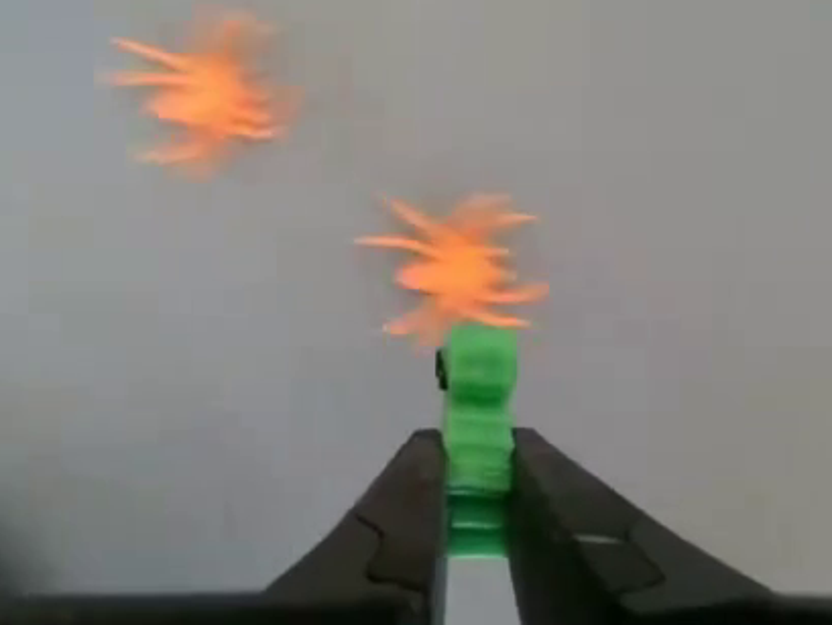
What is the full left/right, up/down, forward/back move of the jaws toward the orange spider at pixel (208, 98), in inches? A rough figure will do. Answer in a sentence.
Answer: That's 2 inches left, 2 inches up and 2 inches forward.
